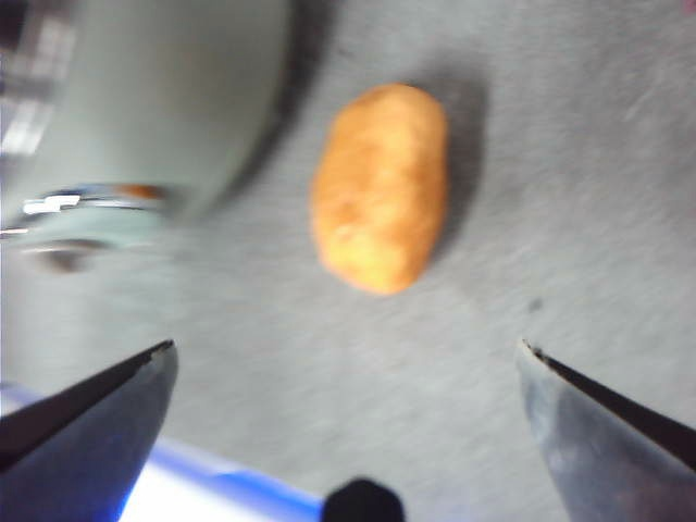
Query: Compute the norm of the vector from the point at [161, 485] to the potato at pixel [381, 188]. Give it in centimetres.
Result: approx 15.0 cm
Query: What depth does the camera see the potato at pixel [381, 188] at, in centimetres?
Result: 21.1 cm or so.
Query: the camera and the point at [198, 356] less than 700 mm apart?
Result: Yep
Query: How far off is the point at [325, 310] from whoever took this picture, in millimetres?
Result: That's 290 mm.
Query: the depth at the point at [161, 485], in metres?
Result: Approximately 0.086 m.
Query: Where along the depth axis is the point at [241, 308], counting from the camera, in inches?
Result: About 12.7 in from the camera.
